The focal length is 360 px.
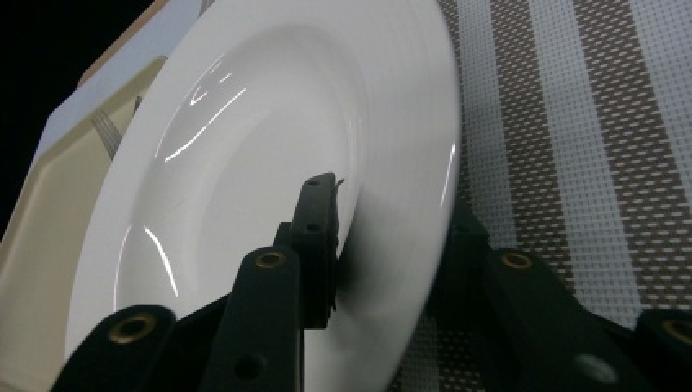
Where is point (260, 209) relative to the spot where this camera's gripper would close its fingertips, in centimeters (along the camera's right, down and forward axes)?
(-4.7, 0.0, 4.9)

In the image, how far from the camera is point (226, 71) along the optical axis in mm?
179

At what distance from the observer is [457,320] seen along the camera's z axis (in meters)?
0.076

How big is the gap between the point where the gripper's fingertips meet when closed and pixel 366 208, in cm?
3.0

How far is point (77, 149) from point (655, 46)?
506mm

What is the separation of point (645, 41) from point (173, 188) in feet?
0.657

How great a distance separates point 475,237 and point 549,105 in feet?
0.185

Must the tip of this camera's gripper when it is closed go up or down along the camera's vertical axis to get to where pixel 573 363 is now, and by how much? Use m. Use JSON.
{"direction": "down", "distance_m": 0.016}

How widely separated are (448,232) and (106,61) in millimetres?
584

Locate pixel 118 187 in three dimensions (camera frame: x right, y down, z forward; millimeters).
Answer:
(-126, -5, 196)

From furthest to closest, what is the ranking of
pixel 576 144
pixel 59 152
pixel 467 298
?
pixel 59 152
pixel 576 144
pixel 467 298

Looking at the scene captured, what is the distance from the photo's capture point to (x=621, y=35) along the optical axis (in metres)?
0.096

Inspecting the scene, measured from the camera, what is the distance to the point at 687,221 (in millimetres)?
77

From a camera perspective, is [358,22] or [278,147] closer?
[358,22]

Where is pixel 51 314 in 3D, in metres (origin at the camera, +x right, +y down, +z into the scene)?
(-0.248, 0.100, 0.296)

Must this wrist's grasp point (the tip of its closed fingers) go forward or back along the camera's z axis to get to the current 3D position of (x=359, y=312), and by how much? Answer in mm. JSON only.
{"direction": "back", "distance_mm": 36}

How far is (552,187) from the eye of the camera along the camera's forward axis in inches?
3.73

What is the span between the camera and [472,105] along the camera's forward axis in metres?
0.116

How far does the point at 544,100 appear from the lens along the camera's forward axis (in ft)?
0.339

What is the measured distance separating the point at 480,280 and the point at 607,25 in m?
0.085

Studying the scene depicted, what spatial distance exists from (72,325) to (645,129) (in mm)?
234

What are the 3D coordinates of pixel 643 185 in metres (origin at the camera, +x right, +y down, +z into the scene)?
(0.070, -0.002, 0.083)

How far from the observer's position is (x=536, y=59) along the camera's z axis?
0.356 ft

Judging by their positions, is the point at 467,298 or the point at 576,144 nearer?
the point at 467,298

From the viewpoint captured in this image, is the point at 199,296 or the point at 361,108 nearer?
the point at 361,108

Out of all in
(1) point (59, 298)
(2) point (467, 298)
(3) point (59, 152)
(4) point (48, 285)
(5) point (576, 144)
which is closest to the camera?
(2) point (467, 298)

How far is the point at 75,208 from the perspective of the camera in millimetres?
344
